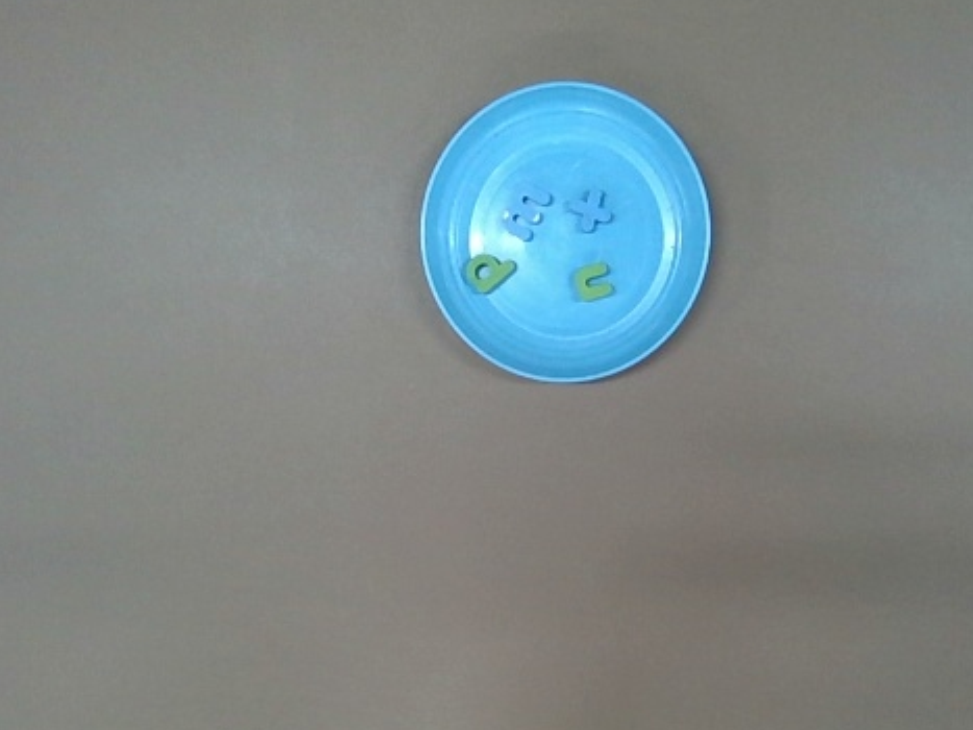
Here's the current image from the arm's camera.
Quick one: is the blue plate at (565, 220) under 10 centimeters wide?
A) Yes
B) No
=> B)
